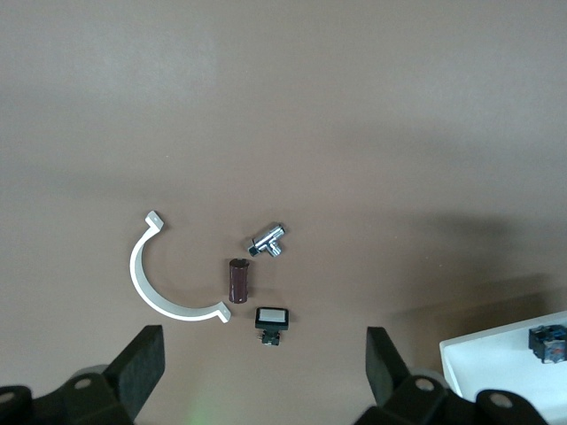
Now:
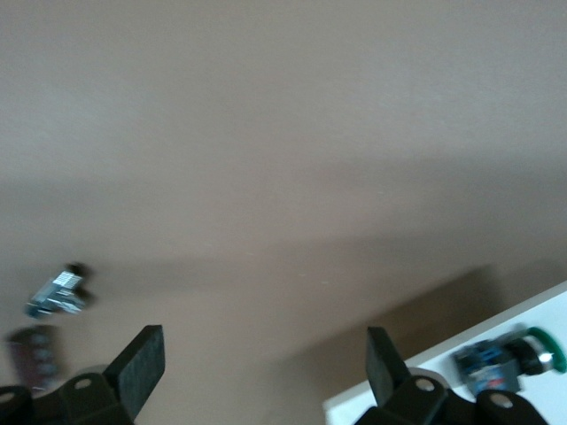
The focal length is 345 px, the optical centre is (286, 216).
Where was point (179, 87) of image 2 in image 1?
[382, 117]
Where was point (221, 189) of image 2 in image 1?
[389, 190]
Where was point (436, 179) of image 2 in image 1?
[540, 208]
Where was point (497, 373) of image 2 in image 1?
[561, 345]
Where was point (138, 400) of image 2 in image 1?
on the gripper
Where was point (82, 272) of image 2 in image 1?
[284, 229]
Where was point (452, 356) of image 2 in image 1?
[529, 330]
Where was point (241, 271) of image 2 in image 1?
[386, 247]
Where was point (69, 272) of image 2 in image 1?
[280, 228]
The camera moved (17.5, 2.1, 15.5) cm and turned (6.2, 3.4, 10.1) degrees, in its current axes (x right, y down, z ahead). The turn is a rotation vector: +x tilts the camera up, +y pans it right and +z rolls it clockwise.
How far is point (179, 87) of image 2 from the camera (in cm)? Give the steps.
Same point in image 1: (382, 117)
Lens distortion: small
With the camera's turn undone = (382, 117) rotated by (-6.2, -3.4, -10.1) degrees = (343, 144)
Parallax in x = 343 - 179 = 164 px
Pixels from centre = 343 - 286 = 57 px
Depth = (focal length * move right - pixels from centre * move ahead) / parallax = (345 * 17.5 - 57 * 15.5) / 164 = (6037.5 - 883.5) / 164 = 5154 / 164 = 31.4 cm
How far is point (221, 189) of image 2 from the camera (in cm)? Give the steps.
Same point in image 1: (389, 190)
Lens distortion: small
With the camera's turn undone = (389, 190) rotated by (-6.2, -3.4, -10.1) degrees = (364, 212)
Parallax in x = 364 - 221 = 143 px
Pixels from centre = 364 - 286 = 78 px
Depth = (focal length * move right - pixels from centre * move ahead) / parallax = (345 * 17.5 - 78 * 15.5) / 143 = (6037.5 - 1209) / 143 = 4828.5 / 143 = 33.8 cm
